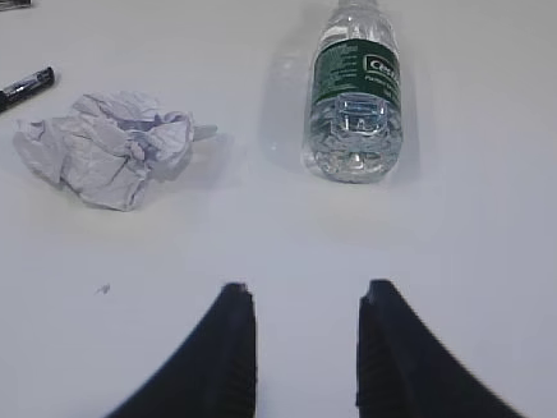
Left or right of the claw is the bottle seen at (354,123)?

Right

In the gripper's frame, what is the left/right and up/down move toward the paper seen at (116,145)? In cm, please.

Left 10.5 cm / down 6.6 cm

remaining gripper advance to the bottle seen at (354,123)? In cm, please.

26.4 cm

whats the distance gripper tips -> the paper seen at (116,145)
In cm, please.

27.2 cm

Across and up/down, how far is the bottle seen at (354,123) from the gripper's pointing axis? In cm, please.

Right 3.5 cm / down 6.1 cm

